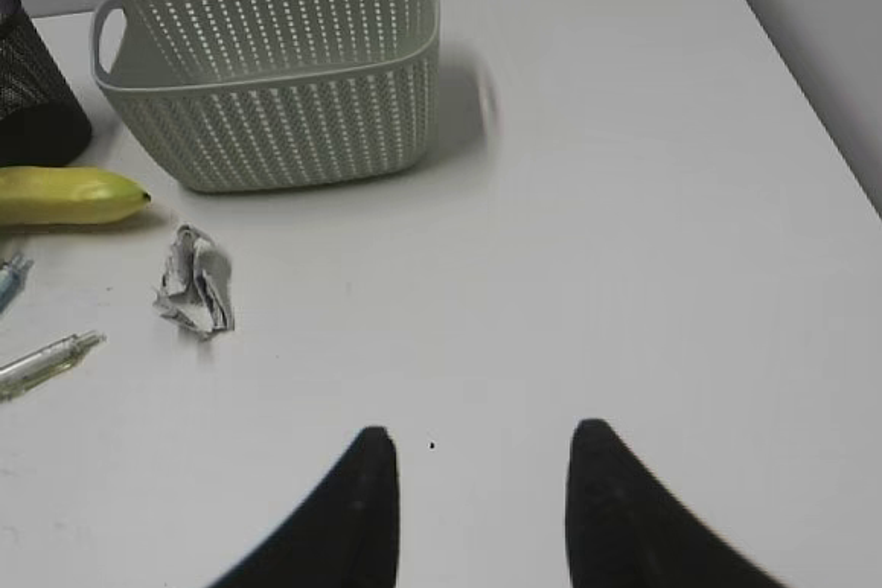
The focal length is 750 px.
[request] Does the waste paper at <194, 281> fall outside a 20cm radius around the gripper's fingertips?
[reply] Yes
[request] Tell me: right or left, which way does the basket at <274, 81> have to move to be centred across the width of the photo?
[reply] Right
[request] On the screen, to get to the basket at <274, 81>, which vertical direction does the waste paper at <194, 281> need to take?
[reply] Up
